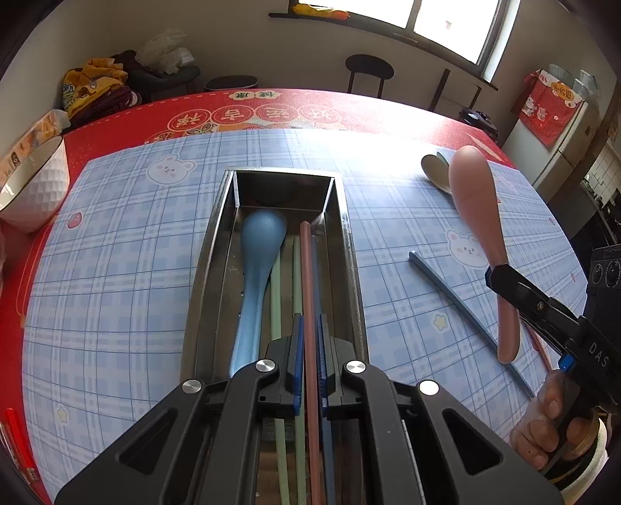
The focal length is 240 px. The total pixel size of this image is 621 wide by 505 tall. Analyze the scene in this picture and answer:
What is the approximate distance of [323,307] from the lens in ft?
0.549

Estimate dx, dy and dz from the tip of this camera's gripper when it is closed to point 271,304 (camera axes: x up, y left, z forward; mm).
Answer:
(3, 25, 30)

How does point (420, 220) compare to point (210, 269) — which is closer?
point (210, 269)

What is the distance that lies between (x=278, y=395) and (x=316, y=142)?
0.302m

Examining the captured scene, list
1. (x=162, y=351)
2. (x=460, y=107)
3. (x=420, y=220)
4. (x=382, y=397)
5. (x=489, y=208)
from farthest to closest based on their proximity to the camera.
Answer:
(x=460, y=107) → (x=420, y=220) → (x=162, y=351) → (x=489, y=208) → (x=382, y=397)

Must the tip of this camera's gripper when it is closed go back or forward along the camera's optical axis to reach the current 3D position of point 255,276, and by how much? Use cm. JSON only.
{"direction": "forward", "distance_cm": 3.4}

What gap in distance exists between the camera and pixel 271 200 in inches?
8.17

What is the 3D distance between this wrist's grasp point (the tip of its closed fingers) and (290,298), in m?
0.043

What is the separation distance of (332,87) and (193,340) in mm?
1283

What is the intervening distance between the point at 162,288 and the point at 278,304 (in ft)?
0.302

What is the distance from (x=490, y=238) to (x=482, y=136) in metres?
0.672

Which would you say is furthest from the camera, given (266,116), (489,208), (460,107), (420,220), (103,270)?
(460,107)

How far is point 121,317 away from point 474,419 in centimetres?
21.4

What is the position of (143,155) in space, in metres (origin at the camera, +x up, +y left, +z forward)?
(0.138, 0.222, 0.243)

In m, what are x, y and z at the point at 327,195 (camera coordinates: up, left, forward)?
(0.054, -0.016, 0.203)

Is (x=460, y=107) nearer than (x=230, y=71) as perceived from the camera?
No

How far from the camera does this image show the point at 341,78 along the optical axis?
0.951 meters

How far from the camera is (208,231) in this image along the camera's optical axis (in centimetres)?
14.4

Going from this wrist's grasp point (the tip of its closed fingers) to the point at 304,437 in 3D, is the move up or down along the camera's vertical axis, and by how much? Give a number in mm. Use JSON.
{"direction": "down", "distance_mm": 74}

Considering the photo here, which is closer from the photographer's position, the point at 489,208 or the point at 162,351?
the point at 489,208

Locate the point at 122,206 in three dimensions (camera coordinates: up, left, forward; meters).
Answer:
(0.055, 0.198, 0.194)

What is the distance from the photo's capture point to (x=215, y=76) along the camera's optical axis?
32.21 inches

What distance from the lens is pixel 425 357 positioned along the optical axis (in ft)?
0.518

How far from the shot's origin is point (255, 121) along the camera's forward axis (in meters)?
0.310

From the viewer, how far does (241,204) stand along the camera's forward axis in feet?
0.687

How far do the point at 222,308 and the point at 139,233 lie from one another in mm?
114

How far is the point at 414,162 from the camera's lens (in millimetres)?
309
